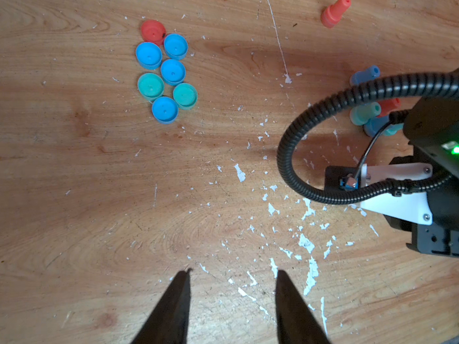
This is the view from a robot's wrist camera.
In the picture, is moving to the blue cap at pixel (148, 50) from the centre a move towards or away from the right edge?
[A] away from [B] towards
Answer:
[A]
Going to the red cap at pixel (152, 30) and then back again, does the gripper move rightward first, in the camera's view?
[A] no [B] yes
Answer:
[A]
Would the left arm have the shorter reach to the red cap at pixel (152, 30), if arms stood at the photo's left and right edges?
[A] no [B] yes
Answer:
[B]
